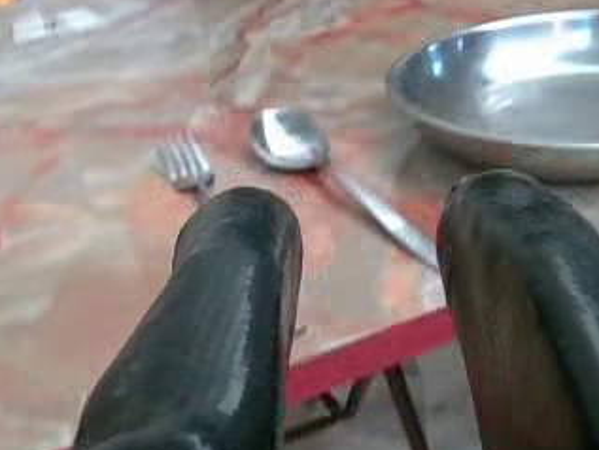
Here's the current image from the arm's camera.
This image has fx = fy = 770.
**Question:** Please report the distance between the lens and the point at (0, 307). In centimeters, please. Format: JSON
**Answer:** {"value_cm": 34.3}

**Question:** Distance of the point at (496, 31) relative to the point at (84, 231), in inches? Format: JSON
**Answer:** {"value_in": 10.7}

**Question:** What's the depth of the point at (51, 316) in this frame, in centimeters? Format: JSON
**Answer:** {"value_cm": 33.1}

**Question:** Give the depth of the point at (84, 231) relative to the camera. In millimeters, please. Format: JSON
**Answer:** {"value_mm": 396}

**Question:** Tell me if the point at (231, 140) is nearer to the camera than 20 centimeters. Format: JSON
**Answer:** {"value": false}

